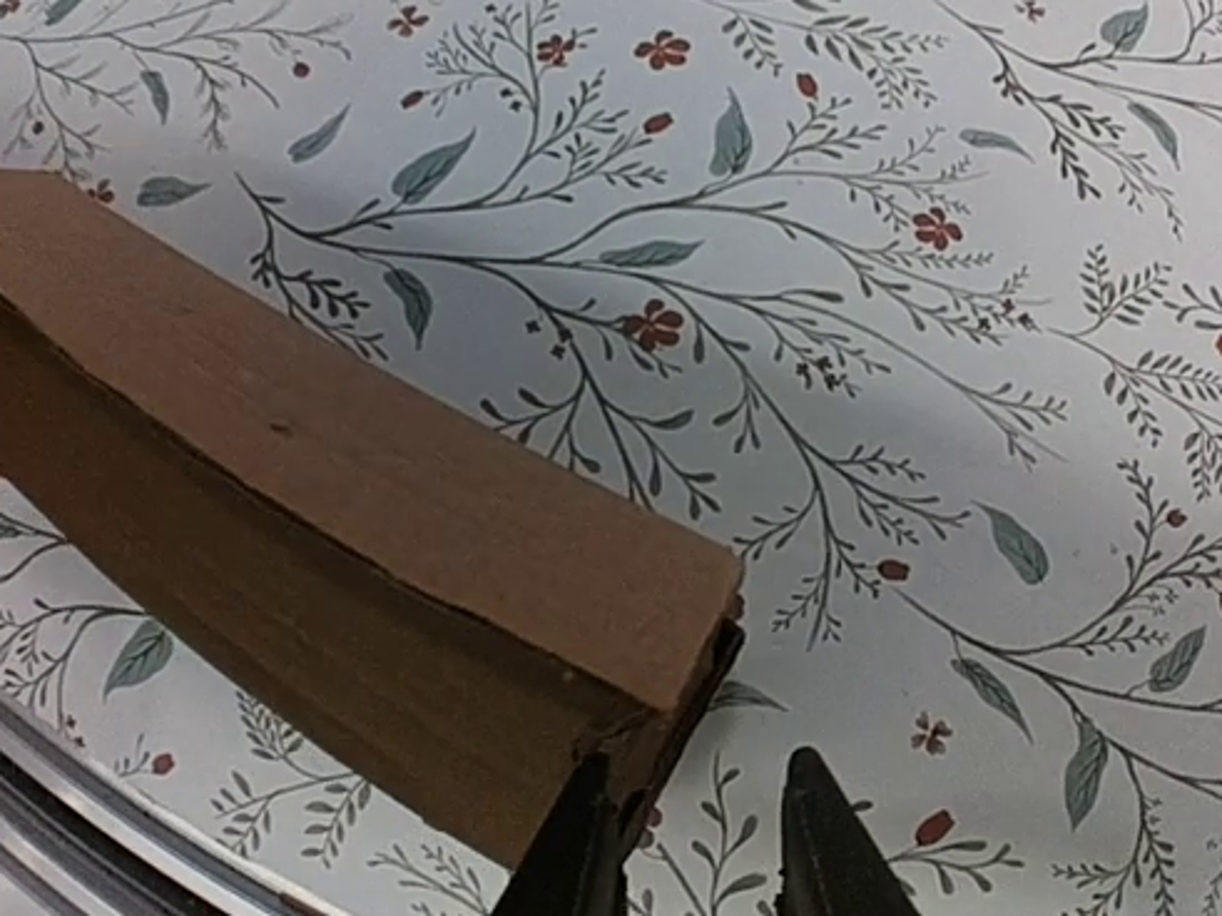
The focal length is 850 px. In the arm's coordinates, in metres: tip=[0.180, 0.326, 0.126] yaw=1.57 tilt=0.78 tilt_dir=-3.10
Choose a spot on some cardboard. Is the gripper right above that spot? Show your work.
Cardboard: at (319, 509)
Spot straight below the gripper: (711, 714)
Gap right in the image ≈ -0.045 m
Gap up in the image ≈ 0.033 m
Image right, in the arm's axes = (cos(yaw), sin(yaw)) = (cos(1.57), sin(1.57)) = (0.001, 1.000)
Image up, in the arm's axes = (-sin(yaw), cos(yaw)) = (-1.000, 0.001)
Move = gap right * image right + gap up * image up = -0.045 * (0.001, 1.000) + 0.033 * (-1.000, 0.001) = (-0.033, -0.045) m
Target = tip + move = (0.180, 0.326) + (-0.033, -0.045) = (0.147, 0.281) m
Distance to move = sqrt((-0.033)^2 + (-0.045)^2) = 0.056 m
Lined up (within 0.02 m)? 0.056 >= 0.02, so no
